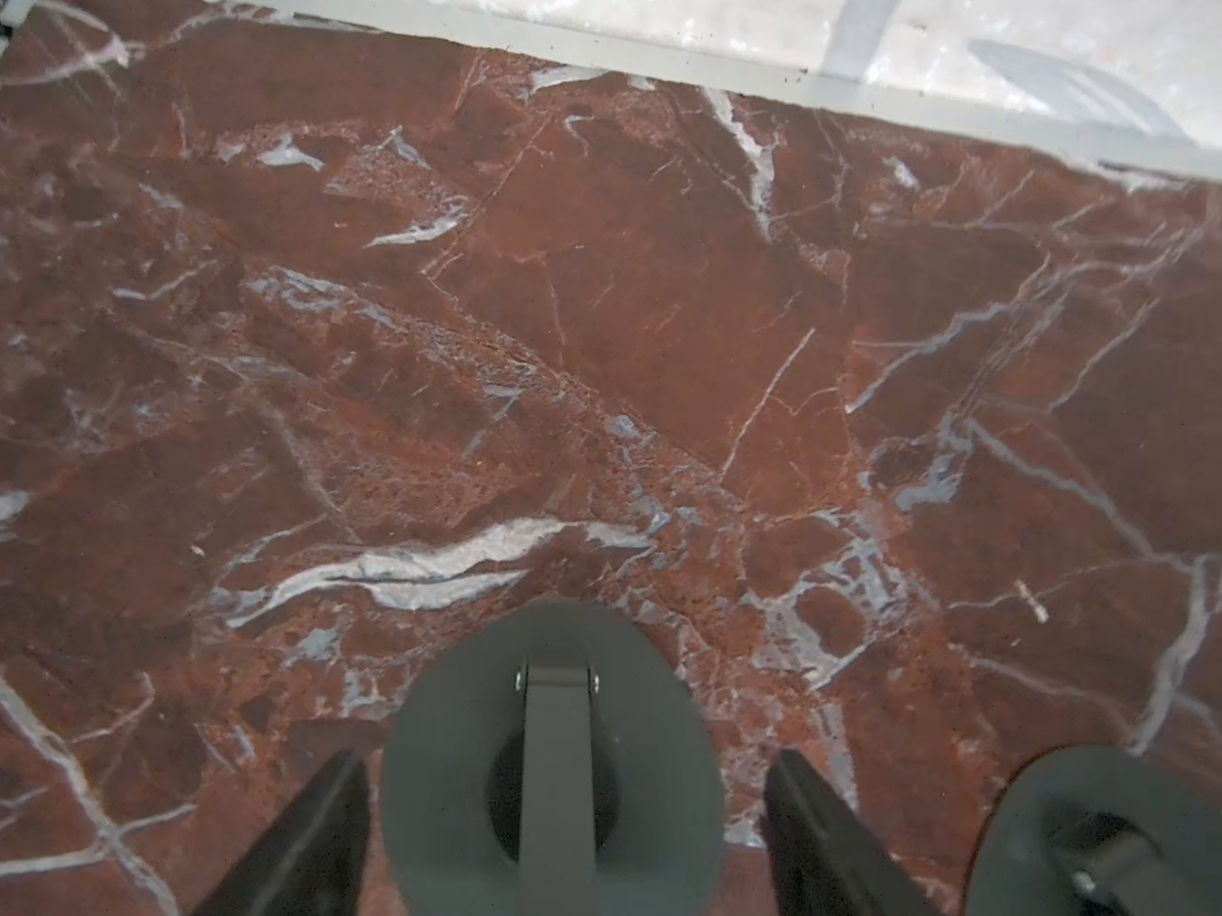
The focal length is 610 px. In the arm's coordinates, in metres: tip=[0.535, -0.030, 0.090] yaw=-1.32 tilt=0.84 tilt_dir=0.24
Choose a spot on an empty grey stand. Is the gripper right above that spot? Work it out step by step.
Empty grey stand: at (454, 774)
Spot straight below the gripper: (564, 743)
Gap right in the image ≈ -0.028 m
Gap up in the image ≈ -0.006 m
Image right, in the arm's axes = (cos(yaw), sin(yaw)) = (cos(-1.32), sin(-1.32)) = (0.248, -0.969)
Image up, in the arm's axes = (-sin(yaw), cos(yaw)) = (0.969, 0.248)
Move = gap right × image right + gap up × image up = -0.028 × (0.248, -0.969) + (-0.006) × (0.969, 0.248) = (-0.013, 0.026) m
Goal = tip + move = (0.535, -0.030) + (-0.013, 0.026) = (0.522, -0.004) m
Length of the move = √((-0.013)² + 0.026²) = 0.029 m
Lined up (within 0.02 m)? 0.029 ≥ 0.02, so no
